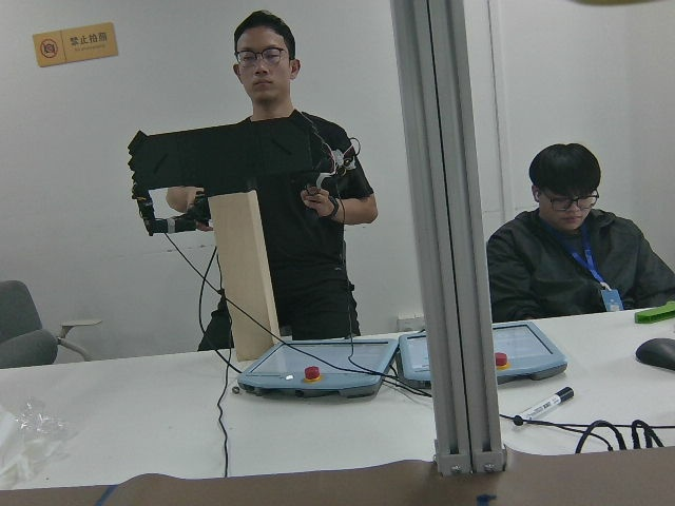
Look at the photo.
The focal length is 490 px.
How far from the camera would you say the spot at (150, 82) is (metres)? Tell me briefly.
About 2.33 m from the camera.
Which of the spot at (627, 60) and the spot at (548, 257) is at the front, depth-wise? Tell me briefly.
Going with the spot at (548, 257).
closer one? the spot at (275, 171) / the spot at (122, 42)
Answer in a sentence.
The spot at (275, 171) is in front.
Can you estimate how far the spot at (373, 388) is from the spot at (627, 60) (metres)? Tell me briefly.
Straight line: 2.12 m.
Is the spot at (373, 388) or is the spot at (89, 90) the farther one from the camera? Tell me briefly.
the spot at (89, 90)
